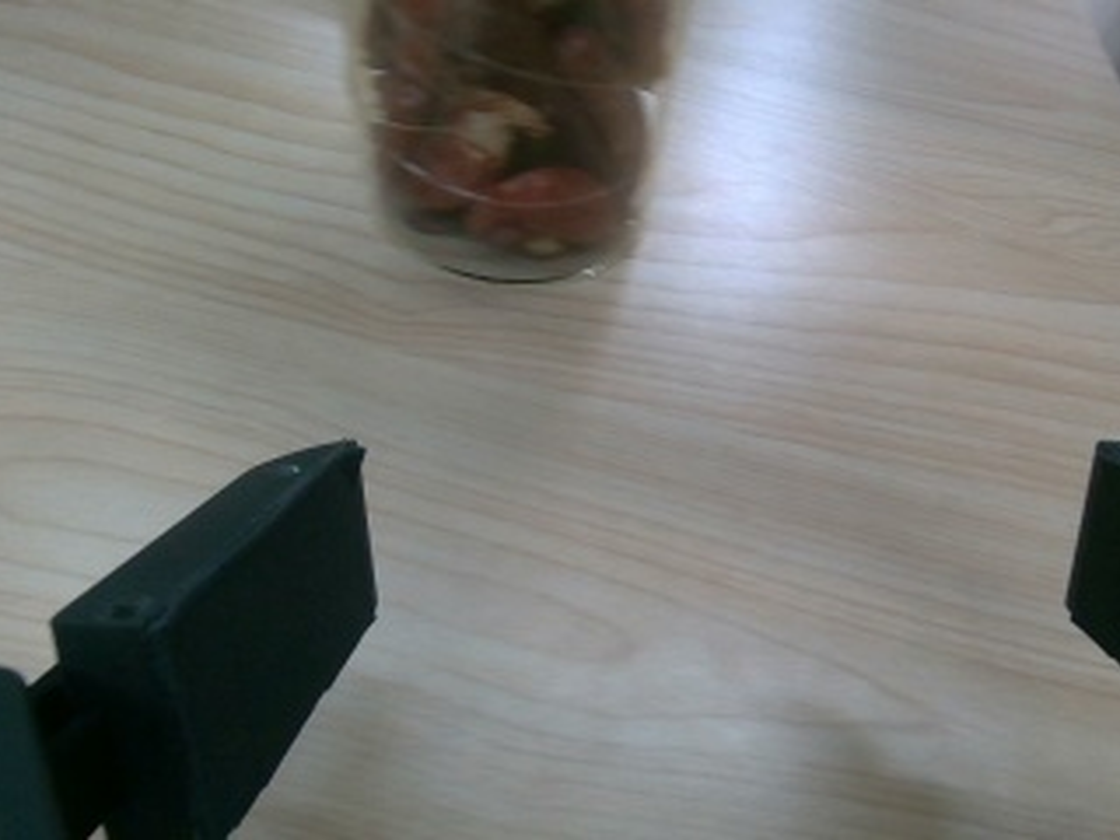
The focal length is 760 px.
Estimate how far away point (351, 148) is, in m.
0.181
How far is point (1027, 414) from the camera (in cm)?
16.5
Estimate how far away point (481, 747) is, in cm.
10.4
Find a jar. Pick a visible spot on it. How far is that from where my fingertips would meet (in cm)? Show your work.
Where the fingertips would meet: pixel (716, 463), depth ≈ 11.2 cm
Jar: pixel (512, 85), depth ≈ 13.3 cm
Ahead = object depth - fingertip depth = 13.3 - 11.2 = 2.1 cm
Right of the fingertips ≈ -3.4 cm
Down from the fingertips ≈ -6.5 cm
Distance = √(ahead² + right² + down²) = √(2.1² + (-3.4)² + (-6.5)²) = 7.6 cm
